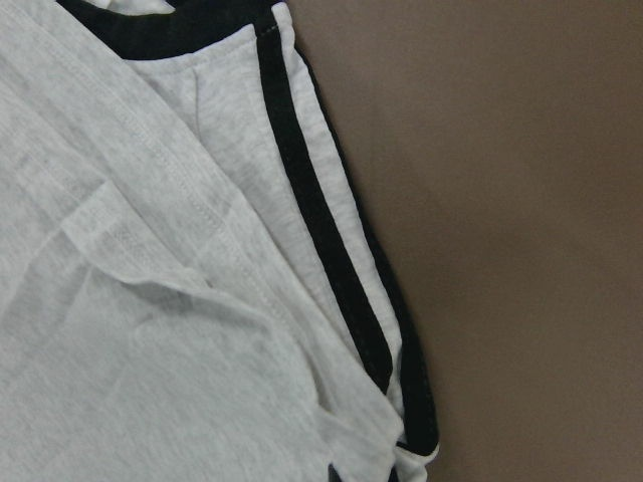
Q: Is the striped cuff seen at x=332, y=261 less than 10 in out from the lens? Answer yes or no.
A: Yes
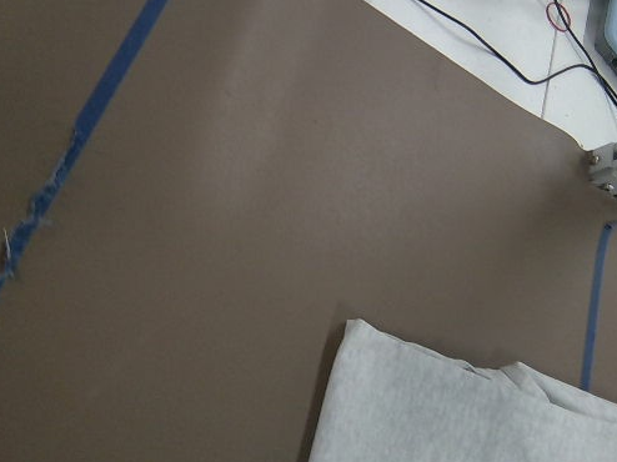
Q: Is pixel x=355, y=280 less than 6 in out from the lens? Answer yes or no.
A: No
